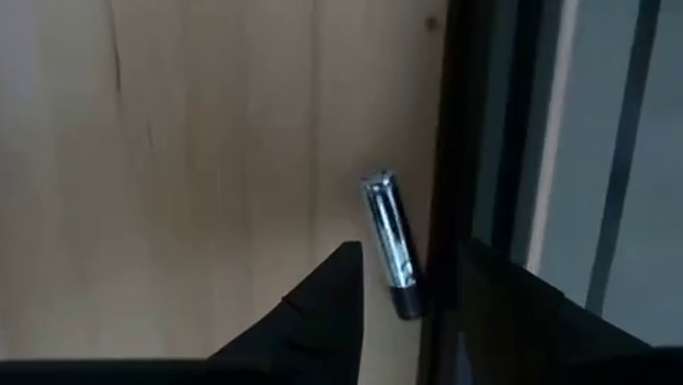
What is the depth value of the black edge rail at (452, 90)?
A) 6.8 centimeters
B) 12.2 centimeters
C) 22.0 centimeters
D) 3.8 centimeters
B

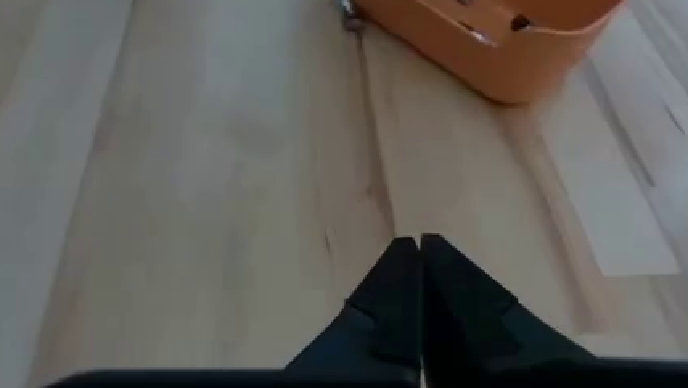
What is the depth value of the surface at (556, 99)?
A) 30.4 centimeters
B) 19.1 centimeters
A

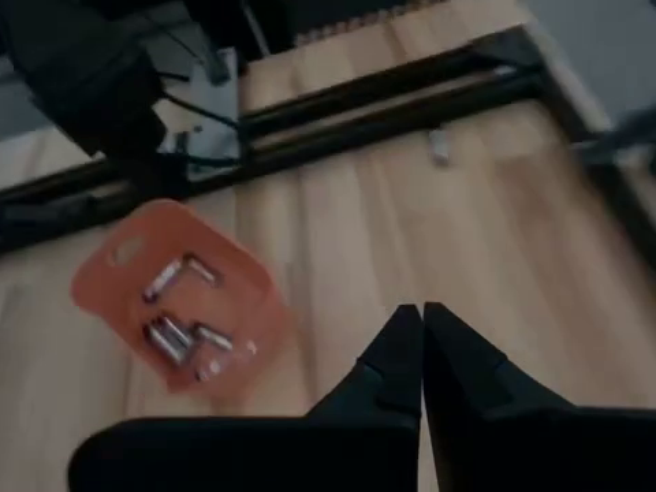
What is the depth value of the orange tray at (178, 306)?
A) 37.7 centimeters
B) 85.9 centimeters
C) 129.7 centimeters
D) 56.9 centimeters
A

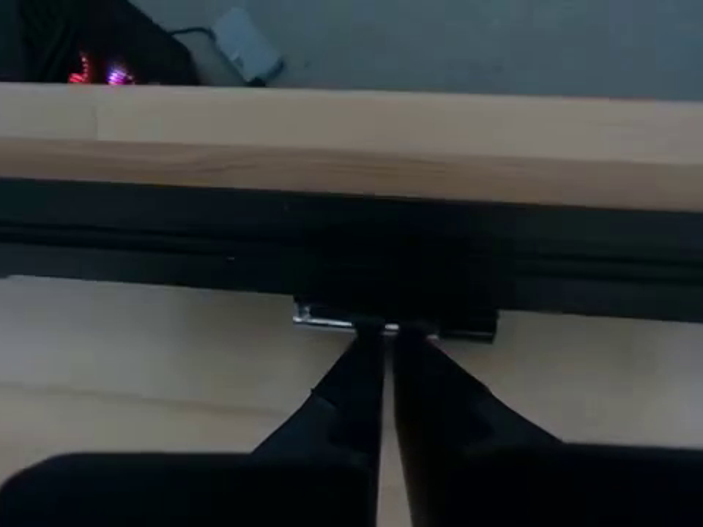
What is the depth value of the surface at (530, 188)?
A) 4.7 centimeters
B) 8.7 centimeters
B

